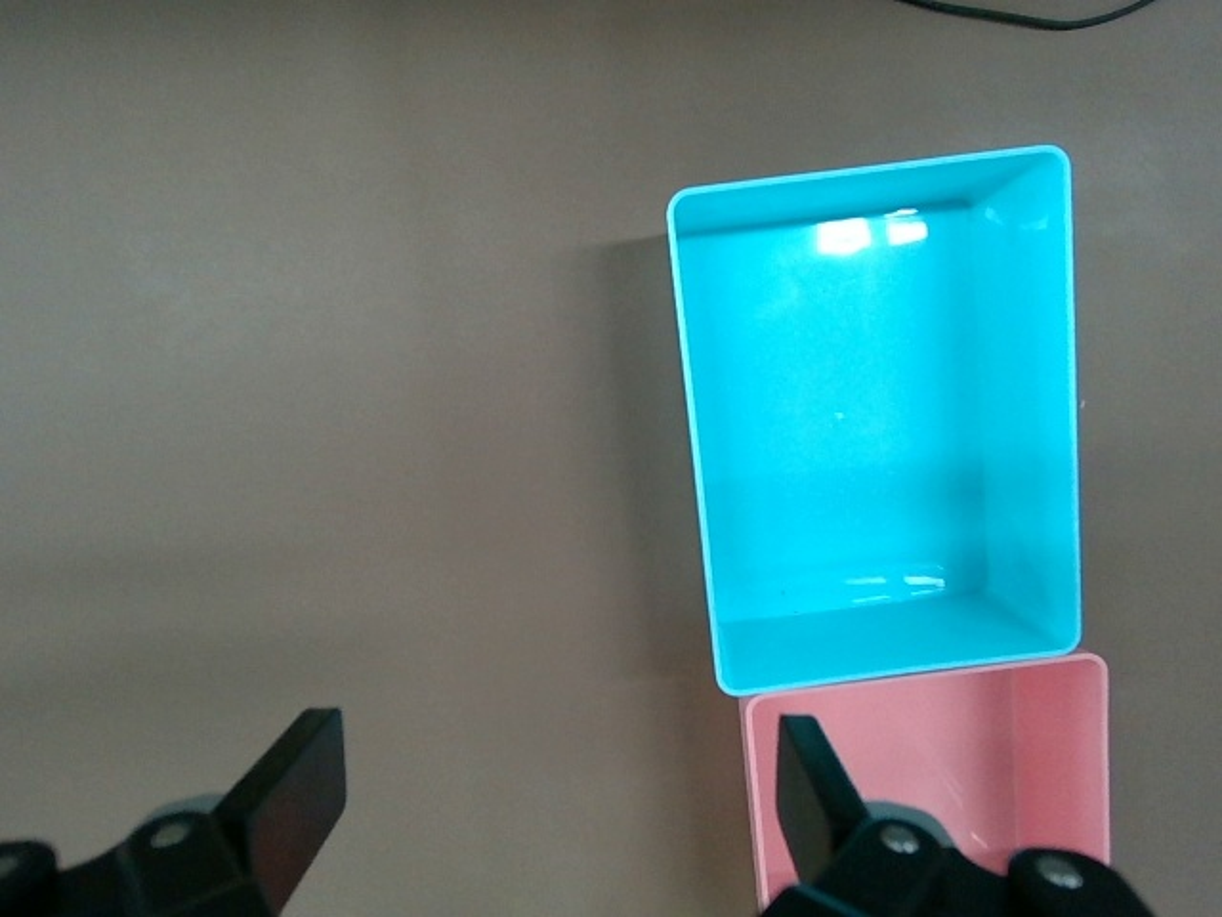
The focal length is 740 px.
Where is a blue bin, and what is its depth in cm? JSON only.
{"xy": [875, 316], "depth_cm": 54.6}
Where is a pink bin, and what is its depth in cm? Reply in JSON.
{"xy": [995, 749], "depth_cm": 59.7}
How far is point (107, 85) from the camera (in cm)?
51.4
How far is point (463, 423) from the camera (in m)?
0.55
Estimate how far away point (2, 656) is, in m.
0.57
